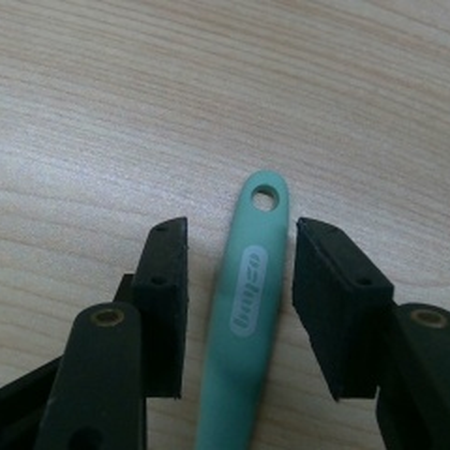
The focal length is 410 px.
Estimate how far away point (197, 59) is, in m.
0.128
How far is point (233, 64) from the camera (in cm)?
12.7
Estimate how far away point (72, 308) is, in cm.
12.0
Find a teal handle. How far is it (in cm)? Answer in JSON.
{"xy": [244, 308], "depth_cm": 11.2}
